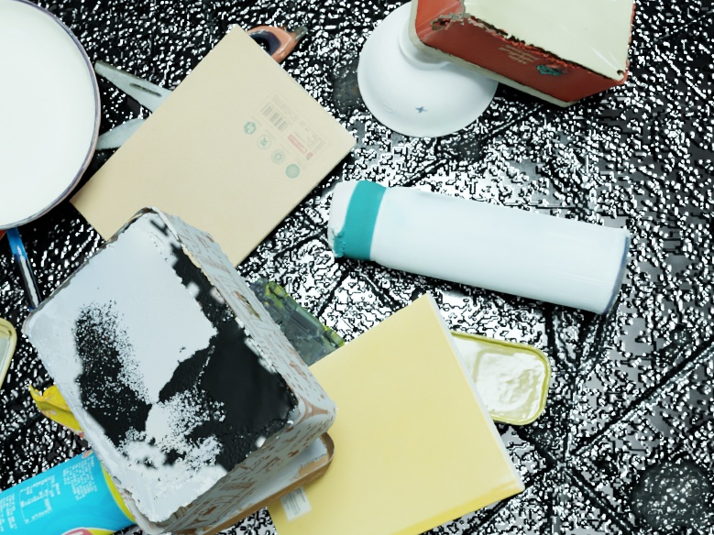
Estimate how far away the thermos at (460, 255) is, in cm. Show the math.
Edge pixels: (328, 217), (623, 274)
True span across the view ≈ 23.3 cm
Span in the image = √((623 - 328)² + (274 - 217)²) = 300 px
Focal length ≈ 840 px
Distance = focal length · true span / span in the image = 840 · 23.3 / 300 = 65.2 cm
